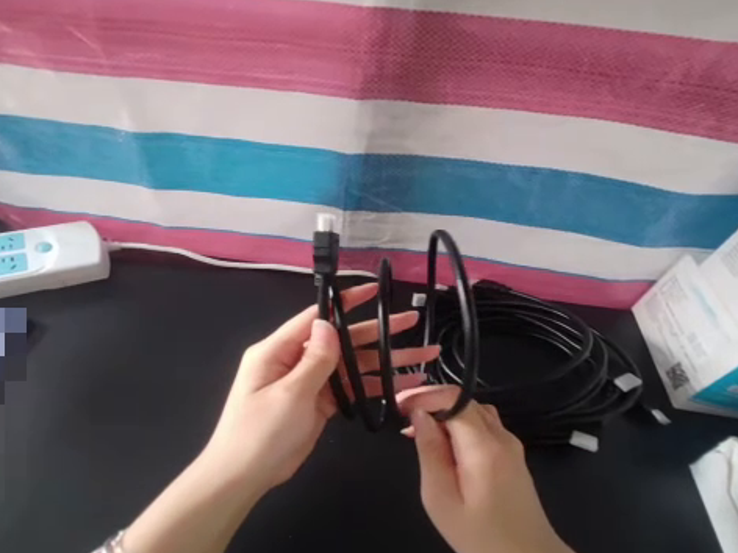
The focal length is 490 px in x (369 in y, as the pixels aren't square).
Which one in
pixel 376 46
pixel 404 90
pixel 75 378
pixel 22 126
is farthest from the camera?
pixel 75 378

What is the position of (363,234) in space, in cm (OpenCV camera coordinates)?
(-0.6, -5.4, 45.8)

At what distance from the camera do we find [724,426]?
1.324 feet

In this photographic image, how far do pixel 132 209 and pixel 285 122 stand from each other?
21.5 cm

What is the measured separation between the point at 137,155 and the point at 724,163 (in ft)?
1.51

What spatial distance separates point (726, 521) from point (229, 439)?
32.1 cm

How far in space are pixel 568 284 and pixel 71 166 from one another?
19.36 inches

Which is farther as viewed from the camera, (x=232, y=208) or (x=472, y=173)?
(x=232, y=208)

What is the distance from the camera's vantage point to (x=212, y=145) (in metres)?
0.39

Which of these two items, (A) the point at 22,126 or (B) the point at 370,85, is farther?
(A) the point at 22,126

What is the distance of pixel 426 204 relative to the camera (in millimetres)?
421

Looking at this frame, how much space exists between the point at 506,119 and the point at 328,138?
13.5 centimetres

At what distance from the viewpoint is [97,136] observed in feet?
1.27

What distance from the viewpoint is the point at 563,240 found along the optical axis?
18.11 inches

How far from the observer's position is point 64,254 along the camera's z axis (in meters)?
0.44

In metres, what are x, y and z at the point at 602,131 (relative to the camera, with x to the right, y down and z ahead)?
(0.170, -0.142, 0.346)

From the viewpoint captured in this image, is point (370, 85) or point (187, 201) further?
point (187, 201)

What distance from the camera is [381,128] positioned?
0.36 metres

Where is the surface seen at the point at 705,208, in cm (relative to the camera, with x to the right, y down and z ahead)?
(27.1, -7.4, 39.0)

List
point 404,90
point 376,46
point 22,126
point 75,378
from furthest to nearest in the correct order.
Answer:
point 75,378, point 22,126, point 404,90, point 376,46

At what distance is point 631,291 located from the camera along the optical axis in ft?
1.64

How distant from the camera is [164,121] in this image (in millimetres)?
364

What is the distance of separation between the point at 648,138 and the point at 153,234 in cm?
46.3
